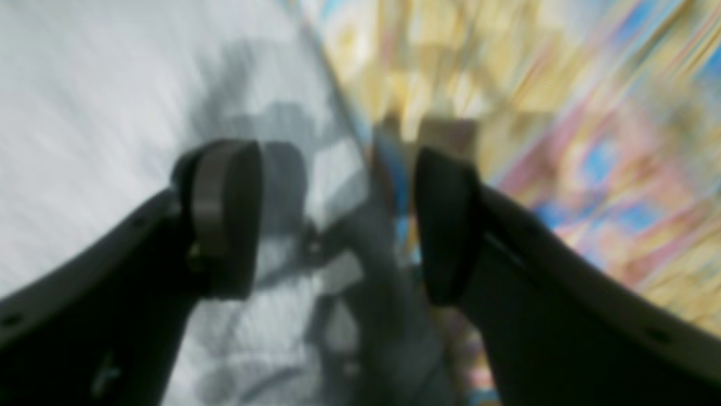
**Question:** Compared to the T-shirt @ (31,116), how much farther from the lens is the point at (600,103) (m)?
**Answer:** 0.047m

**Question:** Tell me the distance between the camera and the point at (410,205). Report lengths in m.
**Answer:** 0.156m

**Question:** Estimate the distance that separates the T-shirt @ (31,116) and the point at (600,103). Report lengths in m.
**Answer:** 0.226m

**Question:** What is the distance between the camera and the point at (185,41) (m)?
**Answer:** 0.130m

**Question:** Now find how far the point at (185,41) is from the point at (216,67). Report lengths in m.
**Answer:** 0.014m

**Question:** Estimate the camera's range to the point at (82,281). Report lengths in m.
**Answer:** 0.058m

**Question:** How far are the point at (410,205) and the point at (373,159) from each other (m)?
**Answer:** 0.025m

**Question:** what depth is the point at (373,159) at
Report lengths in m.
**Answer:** 0.150m

